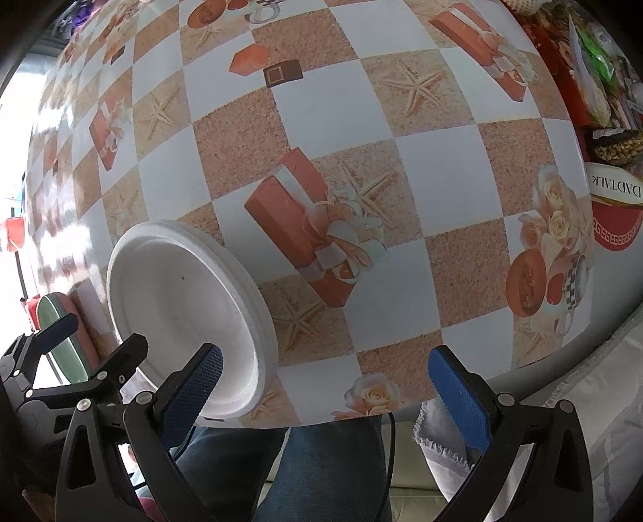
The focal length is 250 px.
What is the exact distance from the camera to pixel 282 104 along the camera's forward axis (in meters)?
0.136

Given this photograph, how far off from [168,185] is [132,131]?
0.277 ft

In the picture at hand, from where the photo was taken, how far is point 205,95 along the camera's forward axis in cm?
13.7

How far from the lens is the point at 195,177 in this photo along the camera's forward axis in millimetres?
157

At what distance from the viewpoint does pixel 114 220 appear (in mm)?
178

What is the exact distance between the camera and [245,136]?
0.477ft

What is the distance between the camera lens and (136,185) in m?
0.165

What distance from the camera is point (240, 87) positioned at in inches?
5.25

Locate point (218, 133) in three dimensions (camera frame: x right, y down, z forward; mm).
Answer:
(-75, -101, 146)

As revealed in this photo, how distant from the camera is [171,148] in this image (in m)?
0.153

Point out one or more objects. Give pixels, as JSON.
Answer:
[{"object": "red tin", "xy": [615, 209]}]

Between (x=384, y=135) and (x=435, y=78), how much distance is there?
59mm

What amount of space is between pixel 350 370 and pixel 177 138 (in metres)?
0.226

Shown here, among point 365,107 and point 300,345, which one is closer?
point 365,107

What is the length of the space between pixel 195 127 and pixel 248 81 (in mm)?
53

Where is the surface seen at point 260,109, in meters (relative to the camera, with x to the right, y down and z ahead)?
(-0.043, -0.113, 0.138)
